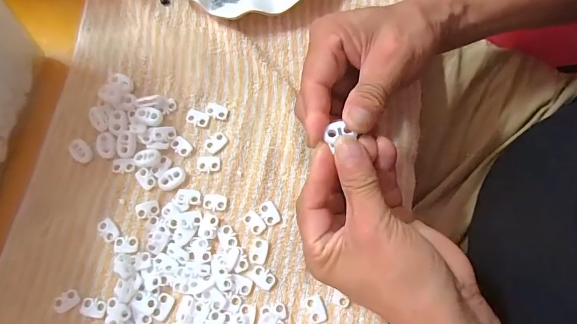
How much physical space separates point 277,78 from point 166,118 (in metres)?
0.100

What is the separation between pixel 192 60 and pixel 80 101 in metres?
0.100

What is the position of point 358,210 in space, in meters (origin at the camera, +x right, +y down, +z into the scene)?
(0.042, 0.029, 0.222)

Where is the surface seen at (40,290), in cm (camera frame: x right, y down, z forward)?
(-18.6, 9.6, 28.0)

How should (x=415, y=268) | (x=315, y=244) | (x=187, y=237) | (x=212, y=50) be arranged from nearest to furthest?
(x=415, y=268)
(x=315, y=244)
(x=187, y=237)
(x=212, y=50)

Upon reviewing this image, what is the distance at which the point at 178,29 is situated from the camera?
0.342 metres

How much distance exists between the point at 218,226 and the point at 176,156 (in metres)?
0.070

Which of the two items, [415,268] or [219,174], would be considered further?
[219,174]

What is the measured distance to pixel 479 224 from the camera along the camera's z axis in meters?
0.352

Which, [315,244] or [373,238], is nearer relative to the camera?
[373,238]

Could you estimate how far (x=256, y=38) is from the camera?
34.1 centimetres

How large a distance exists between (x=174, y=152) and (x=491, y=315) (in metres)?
0.252

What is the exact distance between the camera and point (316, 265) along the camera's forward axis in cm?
24.1

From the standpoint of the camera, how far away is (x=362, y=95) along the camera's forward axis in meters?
0.240

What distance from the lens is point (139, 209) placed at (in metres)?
0.297

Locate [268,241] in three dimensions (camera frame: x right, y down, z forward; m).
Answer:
(-0.015, 0.061, 0.288)

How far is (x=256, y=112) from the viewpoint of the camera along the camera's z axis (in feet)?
1.049

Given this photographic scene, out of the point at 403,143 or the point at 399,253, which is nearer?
the point at 399,253

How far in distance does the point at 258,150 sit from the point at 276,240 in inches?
2.94

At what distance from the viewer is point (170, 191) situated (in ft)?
0.984

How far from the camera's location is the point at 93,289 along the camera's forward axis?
28.2 centimetres

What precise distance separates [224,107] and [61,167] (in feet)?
0.460

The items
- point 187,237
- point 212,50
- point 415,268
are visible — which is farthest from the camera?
point 212,50
